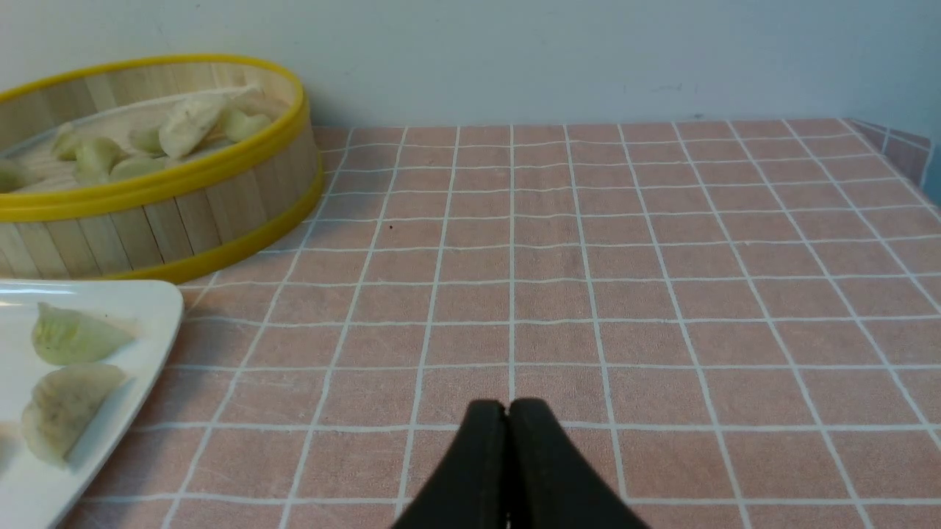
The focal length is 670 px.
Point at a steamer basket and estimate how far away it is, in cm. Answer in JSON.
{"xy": [167, 225], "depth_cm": 40.7}
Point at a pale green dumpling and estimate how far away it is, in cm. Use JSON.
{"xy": [73, 339], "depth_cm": 36.3}
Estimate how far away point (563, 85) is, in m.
0.585
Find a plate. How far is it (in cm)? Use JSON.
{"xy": [135, 303], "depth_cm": 38.5}
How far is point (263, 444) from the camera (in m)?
0.316
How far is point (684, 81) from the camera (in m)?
0.577
